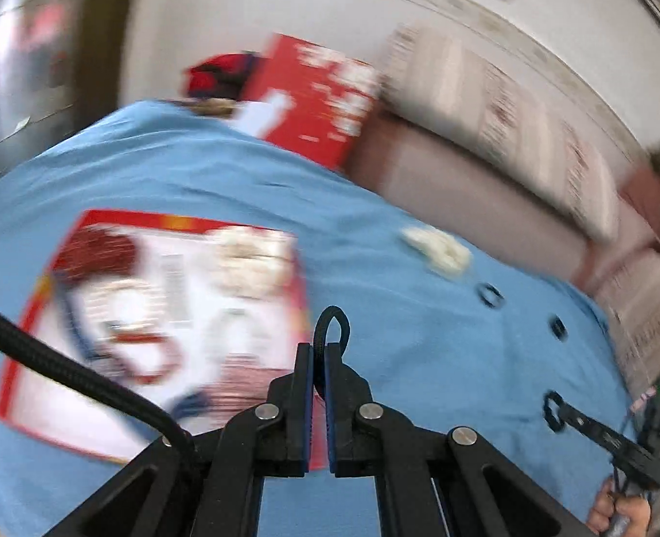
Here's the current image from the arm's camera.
Camera-to-surface at <559, 192> range? Answer in a sentence.

In camera coordinates, the surface at <559, 192> has a depth of 52.1 cm.

Okay, the surface at <78, 173> versus the pink sofa at pixel <467, 177>: which one's closer to the camera? Answer in a sentence.

For the surface at <78, 173> versus the pink sofa at pixel <467, 177>, closer to the camera is the surface at <78, 173>.

The surface at <306, 302> is how far from the camera? Answer in a sentence.

The surface at <306, 302> sits 32.7 cm from the camera.

Please compare the flat red box at pixel <151, 318> and the surface at <430, 43> and say which is nearer to the camera. Answer in a sentence.

Checking the flat red box at pixel <151, 318> against the surface at <430, 43>, the one with less depth is the flat red box at pixel <151, 318>.

Nearer to camera: the surface at <362, 389>, or the surface at <278, 439>? Answer in a sentence.

In the comparison between the surface at <362, 389> and the surface at <278, 439>, the closer to the camera is the surface at <278, 439>.

